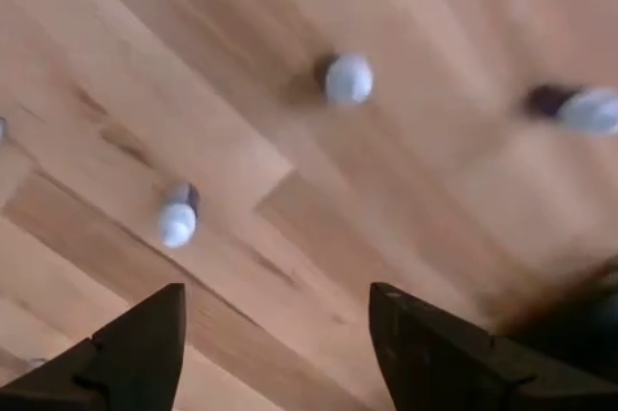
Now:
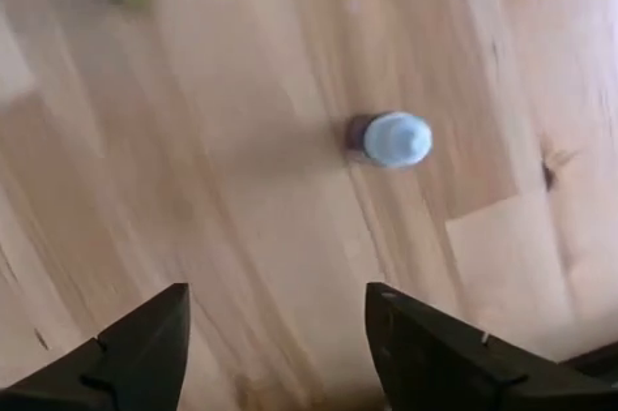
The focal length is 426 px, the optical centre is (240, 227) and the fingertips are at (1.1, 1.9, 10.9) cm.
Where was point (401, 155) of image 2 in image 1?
[606, 127]
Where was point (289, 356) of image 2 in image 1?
[514, 270]
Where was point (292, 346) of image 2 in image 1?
[515, 263]
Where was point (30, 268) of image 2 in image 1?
[320, 281]
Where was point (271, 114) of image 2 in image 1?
[464, 117]
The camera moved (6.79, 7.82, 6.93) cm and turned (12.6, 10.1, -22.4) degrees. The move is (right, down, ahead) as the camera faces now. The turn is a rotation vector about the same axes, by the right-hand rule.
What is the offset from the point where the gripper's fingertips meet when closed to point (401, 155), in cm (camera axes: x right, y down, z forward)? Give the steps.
In image 1: (606, 127)
Lens distortion: small
With the camera's turn undone = (606, 127) rotated by (-12.6, -10.1, 22.4) degrees = (487, 342)
Parallax in y = 342 - 155 = 187 px
Pixels from centre = 342 - 227 = 115 px
Depth = (focal length × move down - pixels from centre × move ahead) / parallax = (426 × 7.82 - 115 × 6.93) / 187 = (3331.32 - 796.95) / 187 = 2534.37 / 187 = 13.6 cm
Right of the camera = (x - centre x) × depth / focal length = (401 - 240) × 13.6 / 426 = 5.1 cm
Down from the camera = (y - centre y) × depth / focal length = (155 - 227) × 13.6 / 426 = -2.3 cm
Offset = (right, down, depth) - fingertips = (5.1, -2.3, 13.6) - (1.1, 1.9, 10.9) = (4.0, -4.2, 2.7) cm
Is that point where the fingertips would close? no
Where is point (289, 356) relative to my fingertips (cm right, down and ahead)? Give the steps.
In image 1: (514, 270)
Lens distortion: small
With the camera's turn undone = (514, 270) rotated by (-12.6, -10.1, 22.4) degrees = (381, 446)
Parallax in x = 381 - 289 = 92 px
Pixels from centre = 381 - 240 = 141 px
Depth = (focal length × move right - pixels from centre × move ahead) / parallax = (426 × 6.79 - 141 × 6.93) / 92 = (2892.54 - 977.13) / 92 = 1915.41 / 92 = 20.8 cm
Right of the camera = (x - centre x) × depth / focal length = (289 - 240) × 20.8 / 426 = 2.4 cm
Down from the camera = (y - centre y) × depth / focal length = (356 - 227) × 20.8 / 426 = 6.3 cm
Offset = (right, down, depth) - fingertips = (2.4, 6.3, 20.8) - (1.1, 1.9, 10.9) = (1.3, 4.4, 9.9) cm
Is that point where the fingertips would close? no
